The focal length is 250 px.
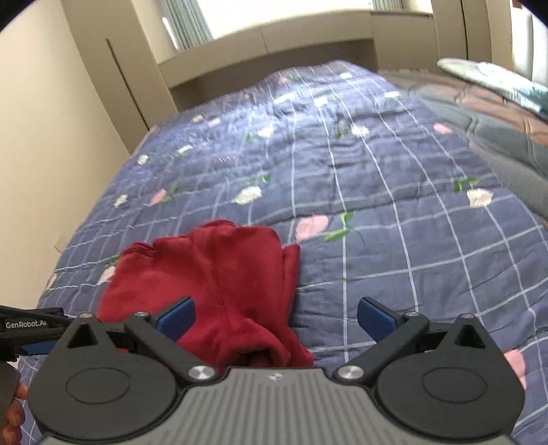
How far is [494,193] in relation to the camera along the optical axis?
26.9 centimetres

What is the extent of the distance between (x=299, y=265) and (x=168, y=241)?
17.2cm

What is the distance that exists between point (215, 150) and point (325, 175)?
345 millimetres

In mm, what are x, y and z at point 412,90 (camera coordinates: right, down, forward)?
(467, -525, 693)

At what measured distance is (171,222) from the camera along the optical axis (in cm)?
43.1

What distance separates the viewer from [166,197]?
0.498m

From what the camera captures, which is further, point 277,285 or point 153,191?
point 153,191

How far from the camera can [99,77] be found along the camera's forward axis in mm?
1203

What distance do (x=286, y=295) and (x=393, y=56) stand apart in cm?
170.1

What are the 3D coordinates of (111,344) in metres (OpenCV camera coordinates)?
(-0.052, 0.033, 0.062)

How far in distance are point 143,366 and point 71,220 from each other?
161.6 cm

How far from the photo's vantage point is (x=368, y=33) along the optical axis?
1098mm

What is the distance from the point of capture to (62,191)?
1.073 metres

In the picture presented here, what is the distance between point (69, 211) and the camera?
1119 millimetres

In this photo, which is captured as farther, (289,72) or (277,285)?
(289,72)

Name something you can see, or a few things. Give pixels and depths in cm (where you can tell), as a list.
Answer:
- cream wall (51, 136)
- grey-brown blanket (496, 119)
- pale patterned cloth (496, 81)
- quilt (393, 239): 27.0 cm

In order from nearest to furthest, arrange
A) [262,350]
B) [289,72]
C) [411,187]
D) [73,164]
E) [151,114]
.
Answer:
[262,350] < [411,187] < [289,72] < [73,164] < [151,114]

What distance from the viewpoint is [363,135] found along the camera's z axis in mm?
451
